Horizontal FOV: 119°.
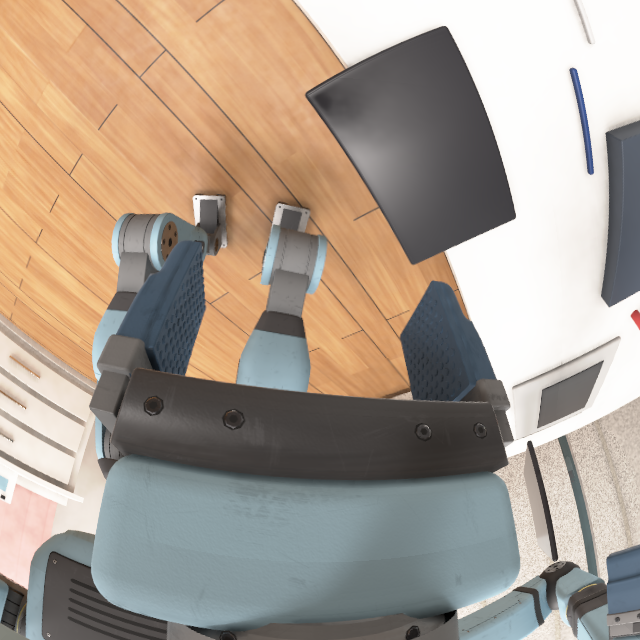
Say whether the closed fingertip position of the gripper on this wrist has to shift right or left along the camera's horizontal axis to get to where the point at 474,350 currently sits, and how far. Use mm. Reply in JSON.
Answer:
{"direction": "right", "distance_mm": 57}

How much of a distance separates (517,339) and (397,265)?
0.845 metres

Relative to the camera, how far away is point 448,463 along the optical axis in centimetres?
6.2

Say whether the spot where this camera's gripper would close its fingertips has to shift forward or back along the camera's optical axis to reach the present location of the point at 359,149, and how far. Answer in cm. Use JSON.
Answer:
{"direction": "forward", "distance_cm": 11.3}

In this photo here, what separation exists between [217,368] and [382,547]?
6.242ft

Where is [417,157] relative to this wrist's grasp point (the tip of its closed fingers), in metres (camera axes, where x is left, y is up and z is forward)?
(-0.092, 0.138, 0.116)

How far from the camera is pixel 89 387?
2013mm

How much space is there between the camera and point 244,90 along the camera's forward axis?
0.745m

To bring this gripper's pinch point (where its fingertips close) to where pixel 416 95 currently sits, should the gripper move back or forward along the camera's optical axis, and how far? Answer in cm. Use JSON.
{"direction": "forward", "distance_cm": 7.2}

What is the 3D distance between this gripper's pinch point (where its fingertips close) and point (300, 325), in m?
0.464

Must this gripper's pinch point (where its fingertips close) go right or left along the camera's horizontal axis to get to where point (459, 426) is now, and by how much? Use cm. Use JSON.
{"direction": "right", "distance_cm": 3.8}

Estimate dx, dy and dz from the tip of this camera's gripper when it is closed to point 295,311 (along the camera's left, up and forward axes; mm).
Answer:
(45, 5, 469)

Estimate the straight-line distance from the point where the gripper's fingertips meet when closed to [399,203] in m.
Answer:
0.201

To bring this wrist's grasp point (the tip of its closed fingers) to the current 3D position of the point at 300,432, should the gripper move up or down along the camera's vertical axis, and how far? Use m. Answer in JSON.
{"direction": "down", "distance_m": 0.035}

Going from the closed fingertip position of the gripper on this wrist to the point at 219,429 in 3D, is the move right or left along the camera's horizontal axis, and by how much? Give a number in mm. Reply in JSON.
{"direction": "left", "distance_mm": 18}

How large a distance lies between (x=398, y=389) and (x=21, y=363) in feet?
9.138

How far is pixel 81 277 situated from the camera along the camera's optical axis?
125.7cm

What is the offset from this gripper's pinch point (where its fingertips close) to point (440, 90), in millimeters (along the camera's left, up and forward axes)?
(-105, 184, 66)

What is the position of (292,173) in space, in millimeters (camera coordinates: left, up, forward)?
(94, 499, 967)

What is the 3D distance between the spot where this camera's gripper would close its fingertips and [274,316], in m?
0.460
